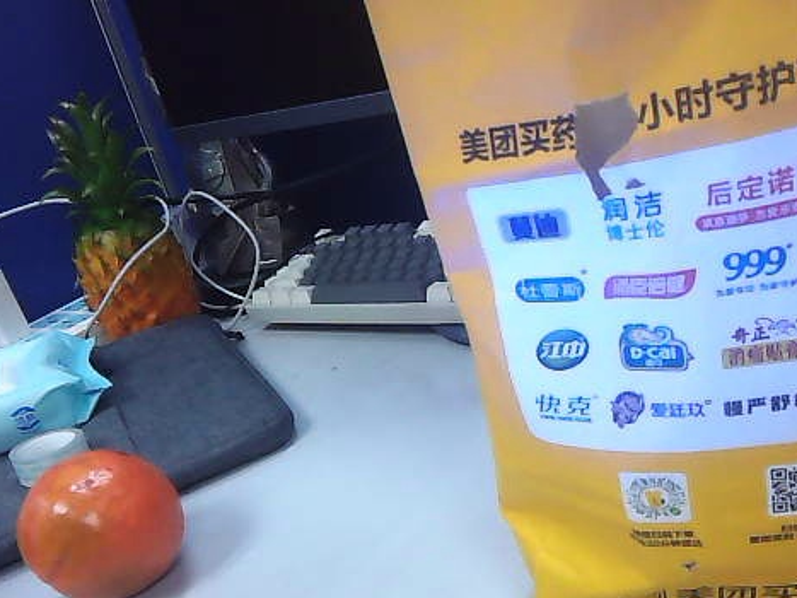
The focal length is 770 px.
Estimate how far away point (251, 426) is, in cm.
51.3
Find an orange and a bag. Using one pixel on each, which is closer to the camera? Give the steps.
Orange: at (101, 528), depth: about 37.5 cm
Bag: at (707, 342), depth: about 21.1 cm
Depths: 21.1 < 37.5
Closer: bag
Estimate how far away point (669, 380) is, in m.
0.222
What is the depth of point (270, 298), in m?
0.713
